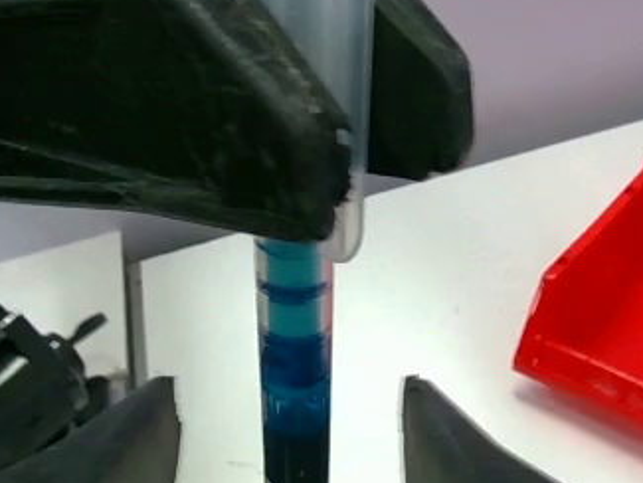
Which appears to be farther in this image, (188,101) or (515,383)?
(515,383)

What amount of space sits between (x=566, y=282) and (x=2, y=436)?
355 millimetres

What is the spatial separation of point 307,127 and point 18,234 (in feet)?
2.355

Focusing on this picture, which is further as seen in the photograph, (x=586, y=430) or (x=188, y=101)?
(x=586, y=430)

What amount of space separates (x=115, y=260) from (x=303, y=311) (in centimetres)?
64.5

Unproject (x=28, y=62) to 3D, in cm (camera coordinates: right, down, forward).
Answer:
(-3.8, -2.3, 10.1)

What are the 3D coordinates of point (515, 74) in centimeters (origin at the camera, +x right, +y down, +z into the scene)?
(18.4, -15.8, 74.9)

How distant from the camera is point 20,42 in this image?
10.1 centimetres

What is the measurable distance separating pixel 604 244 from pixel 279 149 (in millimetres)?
492

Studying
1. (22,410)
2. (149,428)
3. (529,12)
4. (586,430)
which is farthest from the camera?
(529,12)

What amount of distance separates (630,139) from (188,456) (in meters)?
0.493

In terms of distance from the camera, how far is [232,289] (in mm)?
662

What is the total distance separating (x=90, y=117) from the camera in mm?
96

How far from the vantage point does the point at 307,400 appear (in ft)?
0.335

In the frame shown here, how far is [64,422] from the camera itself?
0.452 metres

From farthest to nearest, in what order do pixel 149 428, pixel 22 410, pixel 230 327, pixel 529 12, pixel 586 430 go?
1. pixel 529 12
2. pixel 230 327
3. pixel 586 430
4. pixel 22 410
5. pixel 149 428

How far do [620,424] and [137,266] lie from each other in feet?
1.435

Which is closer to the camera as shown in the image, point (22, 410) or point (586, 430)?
point (22, 410)

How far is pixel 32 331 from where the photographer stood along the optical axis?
440 mm

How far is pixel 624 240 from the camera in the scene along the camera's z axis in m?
0.543

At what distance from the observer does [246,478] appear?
1.667ft

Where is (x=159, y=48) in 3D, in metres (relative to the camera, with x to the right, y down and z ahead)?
(-0.017, -0.020, 0.082)

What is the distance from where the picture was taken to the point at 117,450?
0.359 ft
